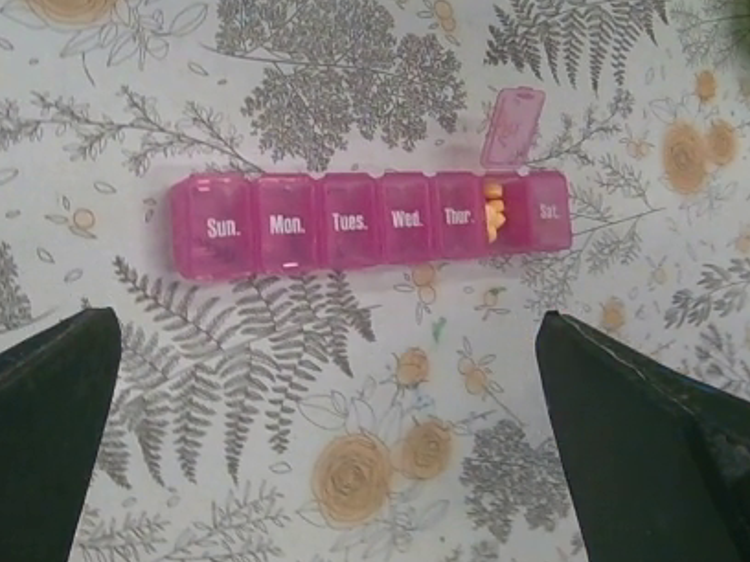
**Which way, and how far, should the hand shift sideways to be centered on the pink pill organizer located at 269,224? Answer in a sentence.**
I'd say 25mm left.

**How far away along the pointing direction is the pink pill organizer located at 269,224 from the gripper fingertips? Tell me briefly.**
The pink pill organizer located at 269,224: 101mm.

